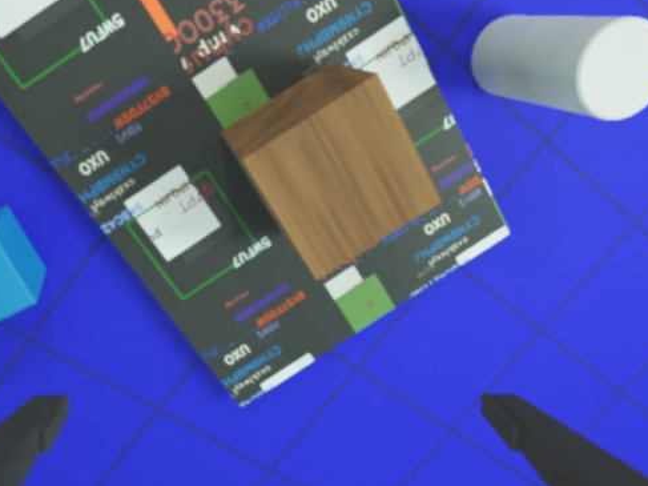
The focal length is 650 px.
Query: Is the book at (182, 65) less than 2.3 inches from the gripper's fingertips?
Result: No
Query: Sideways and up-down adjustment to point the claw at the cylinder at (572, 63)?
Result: Right 3.4 inches, up 3.2 inches
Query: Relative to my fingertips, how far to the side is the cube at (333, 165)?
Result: Right 0.7 inches
